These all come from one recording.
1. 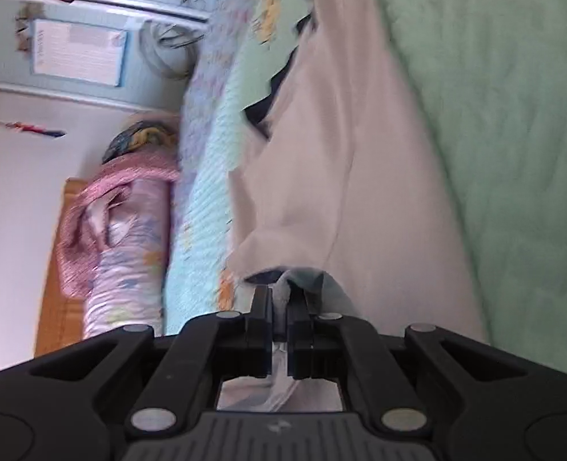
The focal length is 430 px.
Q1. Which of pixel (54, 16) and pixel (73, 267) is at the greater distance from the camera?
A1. pixel (54, 16)

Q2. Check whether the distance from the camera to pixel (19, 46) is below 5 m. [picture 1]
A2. yes

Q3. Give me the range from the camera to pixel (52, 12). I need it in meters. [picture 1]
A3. 1.99 m

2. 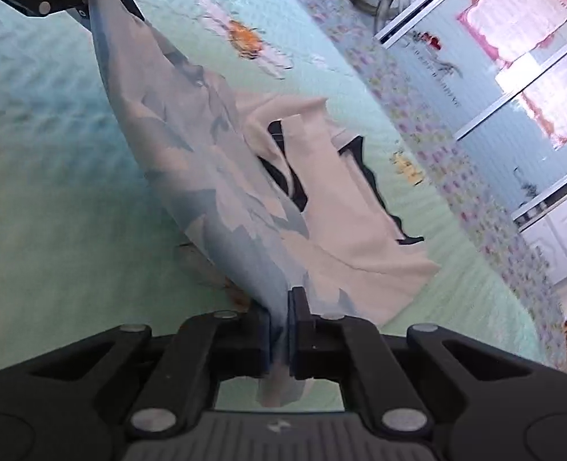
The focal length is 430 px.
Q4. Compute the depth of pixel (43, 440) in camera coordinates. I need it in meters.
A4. 0.05 m

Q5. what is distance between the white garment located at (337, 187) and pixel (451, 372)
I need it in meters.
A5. 0.39 m

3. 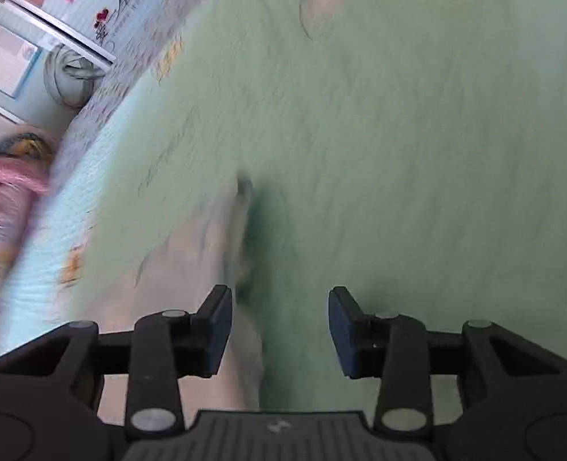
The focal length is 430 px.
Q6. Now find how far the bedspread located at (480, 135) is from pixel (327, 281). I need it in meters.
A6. 0.10 m

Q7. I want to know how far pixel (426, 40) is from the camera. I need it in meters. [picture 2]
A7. 2.24 m

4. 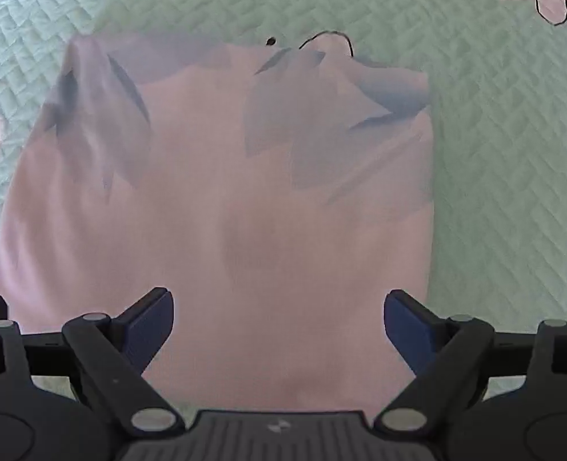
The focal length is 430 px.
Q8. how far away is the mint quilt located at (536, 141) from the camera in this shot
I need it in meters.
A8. 0.29 m

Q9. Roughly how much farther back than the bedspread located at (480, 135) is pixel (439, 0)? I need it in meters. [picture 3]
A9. 0.05 m

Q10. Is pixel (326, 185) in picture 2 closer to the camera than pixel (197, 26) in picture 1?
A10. yes

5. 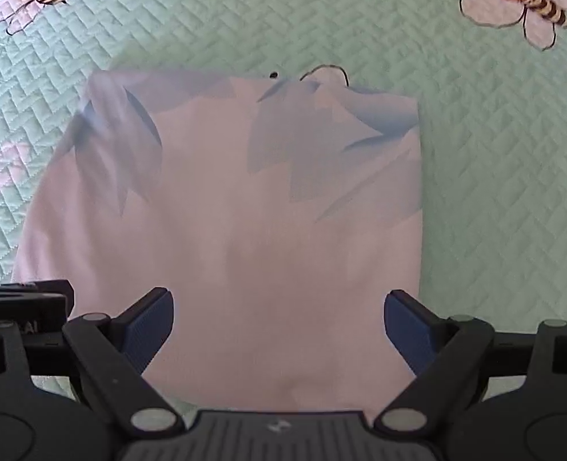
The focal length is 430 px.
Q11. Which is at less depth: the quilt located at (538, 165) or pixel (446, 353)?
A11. pixel (446, 353)

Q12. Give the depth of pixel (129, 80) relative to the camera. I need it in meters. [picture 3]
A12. 0.99 m

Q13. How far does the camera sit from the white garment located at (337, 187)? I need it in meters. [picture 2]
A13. 0.45 m

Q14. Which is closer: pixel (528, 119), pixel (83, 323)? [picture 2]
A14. pixel (83, 323)

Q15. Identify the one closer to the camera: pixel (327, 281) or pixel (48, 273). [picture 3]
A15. pixel (327, 281)

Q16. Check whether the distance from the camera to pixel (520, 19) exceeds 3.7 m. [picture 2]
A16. no

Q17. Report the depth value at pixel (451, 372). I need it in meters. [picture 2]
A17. 0.07 m

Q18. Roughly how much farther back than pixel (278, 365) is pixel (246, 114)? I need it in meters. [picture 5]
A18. 0.05 m

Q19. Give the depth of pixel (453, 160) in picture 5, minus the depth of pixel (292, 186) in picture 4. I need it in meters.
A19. 0.05 m

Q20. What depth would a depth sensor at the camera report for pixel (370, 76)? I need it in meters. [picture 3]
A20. 0.25 m

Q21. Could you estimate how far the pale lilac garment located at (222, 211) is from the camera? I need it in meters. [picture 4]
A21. 0.26 m

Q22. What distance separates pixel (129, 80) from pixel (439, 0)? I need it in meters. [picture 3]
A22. 0.94 m

